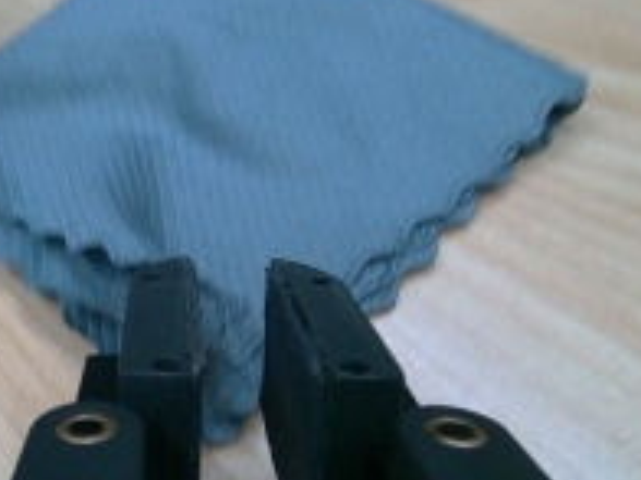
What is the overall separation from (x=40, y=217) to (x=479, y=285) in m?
0.091

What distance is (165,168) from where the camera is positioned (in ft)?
0.499

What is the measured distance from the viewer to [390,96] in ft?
0.591

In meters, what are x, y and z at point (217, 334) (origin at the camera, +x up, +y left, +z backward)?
(-0.017, 0.019, -0.129)

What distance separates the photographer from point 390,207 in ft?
0.521

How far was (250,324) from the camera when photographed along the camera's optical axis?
132 mm

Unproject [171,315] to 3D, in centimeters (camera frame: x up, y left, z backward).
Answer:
(-0.9, 1.8, -8.2)

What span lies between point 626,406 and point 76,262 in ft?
0.342

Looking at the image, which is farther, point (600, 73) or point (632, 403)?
point (600, 73)

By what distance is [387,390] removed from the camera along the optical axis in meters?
0.072

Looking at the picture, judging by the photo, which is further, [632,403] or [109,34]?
[109,34]

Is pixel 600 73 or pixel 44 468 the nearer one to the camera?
pixel 44 468

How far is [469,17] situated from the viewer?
197mm

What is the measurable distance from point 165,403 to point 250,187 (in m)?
0.090

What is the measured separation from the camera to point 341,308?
8.6cm

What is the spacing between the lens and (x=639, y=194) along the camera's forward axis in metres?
0.167

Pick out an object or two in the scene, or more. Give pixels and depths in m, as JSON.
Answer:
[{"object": "cloth", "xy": [266, 119], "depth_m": 0.166}]

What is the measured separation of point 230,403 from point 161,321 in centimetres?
4.2
